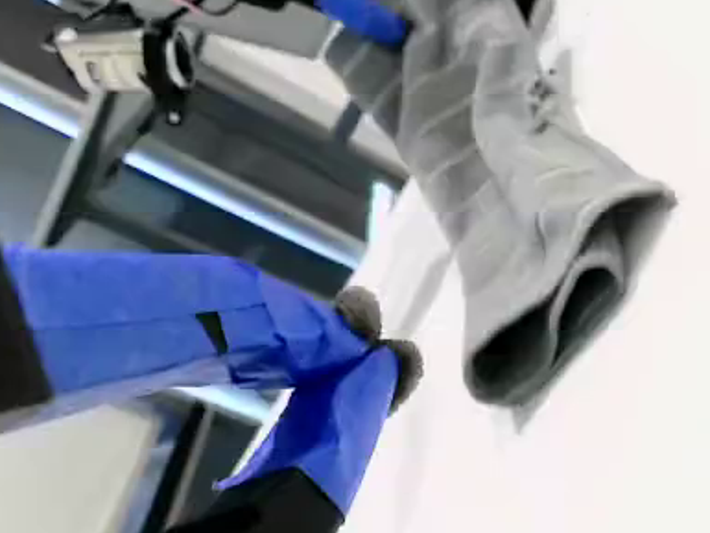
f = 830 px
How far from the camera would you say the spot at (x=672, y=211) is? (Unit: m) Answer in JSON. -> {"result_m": 0.277}
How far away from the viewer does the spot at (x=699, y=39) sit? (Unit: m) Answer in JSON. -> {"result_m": 0.324}
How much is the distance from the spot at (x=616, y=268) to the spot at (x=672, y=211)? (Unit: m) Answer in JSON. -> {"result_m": 0.028}
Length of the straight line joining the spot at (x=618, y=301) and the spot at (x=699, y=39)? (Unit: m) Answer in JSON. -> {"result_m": 0.123}
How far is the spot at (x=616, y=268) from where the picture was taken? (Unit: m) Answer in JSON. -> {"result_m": 0.276}
